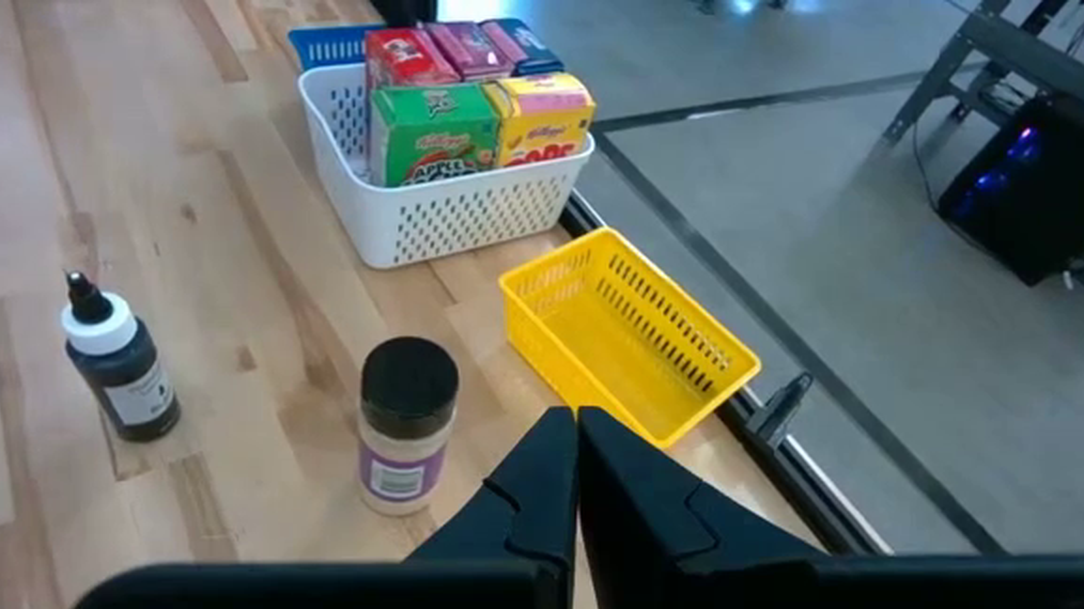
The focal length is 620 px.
The distance separating the dark-lidded jar located at (410, 373) and the black dropper bottle located at (109, 341) is roughly 13.9 cm.
End to end, the yellow bin located at (635, 356) spans about 16.1 cm.
The range from the camera to the dark-lidded jar located at (410, 373) is 28.1 cm.
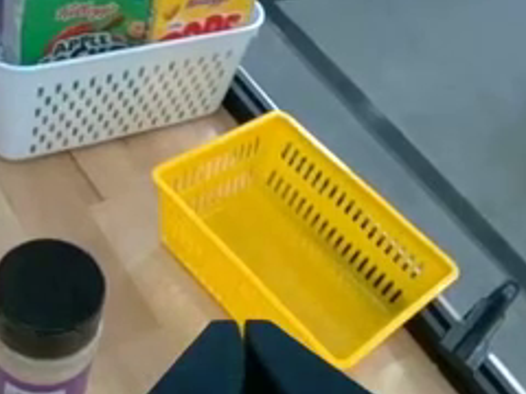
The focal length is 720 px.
The distance separating the yellow bin located at (312, 261) and the white perforated bin located at (64, 106) is roughly 18.0 cm.
The range from the camera to the yellow bin located at (312, 261) is 45.5 cm.
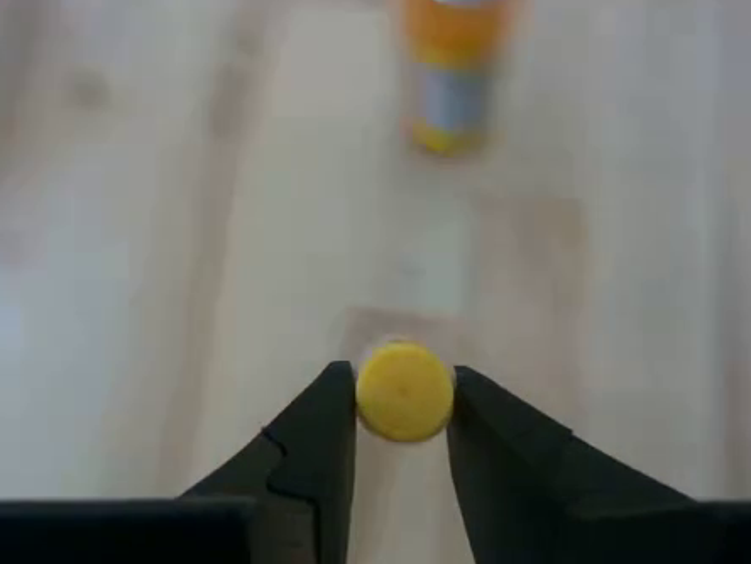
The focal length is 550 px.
The distance separating the orange-yellow bottle located at (459, 12) and the round yellow cap located at (403, 380) is roughly 9.7 cm.
The range from the camera to the round yellow cap is 9.0 cm.
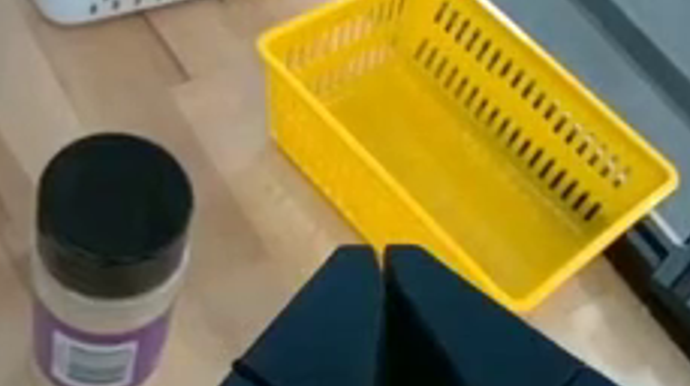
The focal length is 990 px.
The distance separating the dark-lidded jar located at (116, 191) and the yellow bin located at (477, 164) is roughly 22.0 cm.
The range from the camera to the yellow bin is 45.5 cm.
